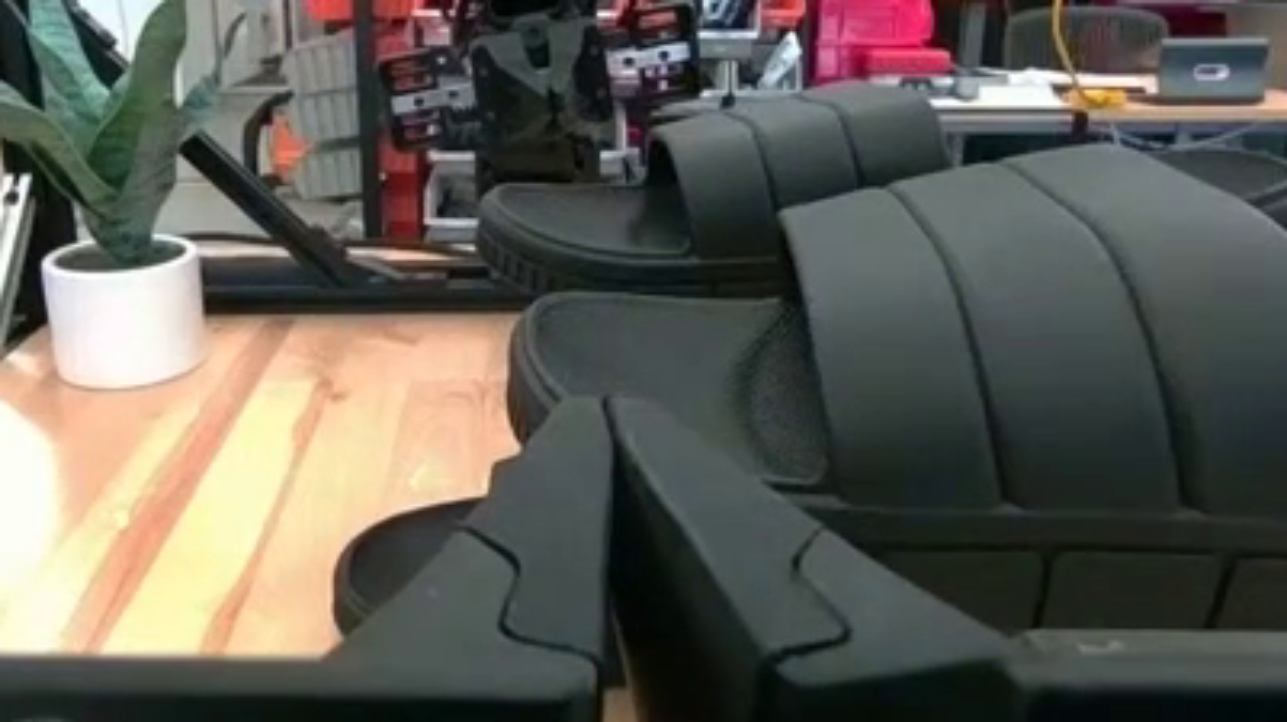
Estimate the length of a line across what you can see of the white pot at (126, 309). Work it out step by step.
Real size ≈ 9.0 cm
Edges: (49, 320), (202, 306)
Size in the image = √((202 − 49)² + (320 − 306)²) = 154 px
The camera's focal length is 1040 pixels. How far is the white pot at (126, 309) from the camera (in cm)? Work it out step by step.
Distance from the camera = focal length × real size / size in the image = 1040 × 9.0 / 154 = 60.8 cm
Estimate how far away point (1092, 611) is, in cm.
15.7
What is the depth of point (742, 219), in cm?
27.9
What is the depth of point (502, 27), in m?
0.57
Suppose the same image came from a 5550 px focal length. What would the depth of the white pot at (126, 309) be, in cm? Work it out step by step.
Distance from the camera = focal length × real size / size in the image = 5550 × 9.0 / 154 = 324.4 cm
